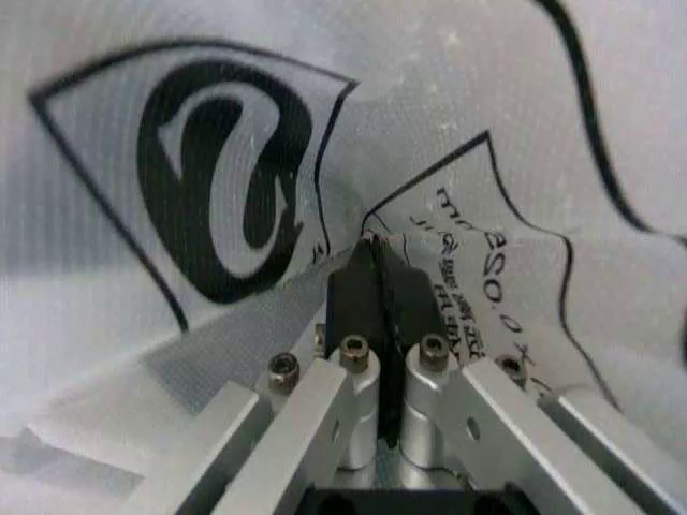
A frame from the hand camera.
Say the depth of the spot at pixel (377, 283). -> 12cm
